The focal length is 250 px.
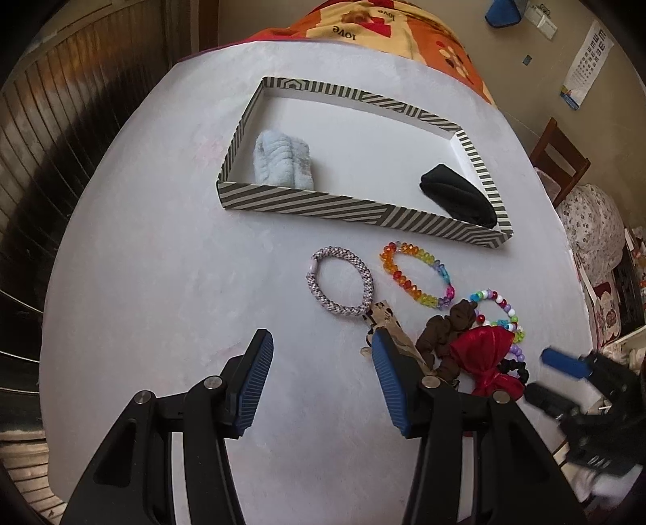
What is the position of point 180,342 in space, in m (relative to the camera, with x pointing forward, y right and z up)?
(0.161, -0.108, -0.054)

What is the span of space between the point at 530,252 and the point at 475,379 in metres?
0.249

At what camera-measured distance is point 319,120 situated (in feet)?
0.958

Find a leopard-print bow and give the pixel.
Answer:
(387, 323)

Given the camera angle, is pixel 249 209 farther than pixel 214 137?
No

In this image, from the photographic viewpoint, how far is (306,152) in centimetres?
22.0

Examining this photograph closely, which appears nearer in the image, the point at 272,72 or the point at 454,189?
the point at 454,189

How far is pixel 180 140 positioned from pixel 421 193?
0.302 metres

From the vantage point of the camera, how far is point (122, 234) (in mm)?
180

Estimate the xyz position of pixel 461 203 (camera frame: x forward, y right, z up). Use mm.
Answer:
(250, 162, 79)

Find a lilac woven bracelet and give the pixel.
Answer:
(341, 281)

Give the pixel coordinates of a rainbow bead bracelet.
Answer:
(416, 275)

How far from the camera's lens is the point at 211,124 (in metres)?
0.255

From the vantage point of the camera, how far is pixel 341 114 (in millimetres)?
307

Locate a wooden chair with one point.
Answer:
(561, 158)

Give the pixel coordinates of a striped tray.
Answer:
(363, 210)

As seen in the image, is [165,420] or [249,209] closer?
[165,420]

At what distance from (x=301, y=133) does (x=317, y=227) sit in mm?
140

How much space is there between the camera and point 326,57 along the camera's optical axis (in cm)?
32.1

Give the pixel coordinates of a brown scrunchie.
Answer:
(448,331)

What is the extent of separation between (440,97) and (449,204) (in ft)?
0.972

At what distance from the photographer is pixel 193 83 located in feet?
0.921

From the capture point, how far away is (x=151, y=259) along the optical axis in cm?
17.9
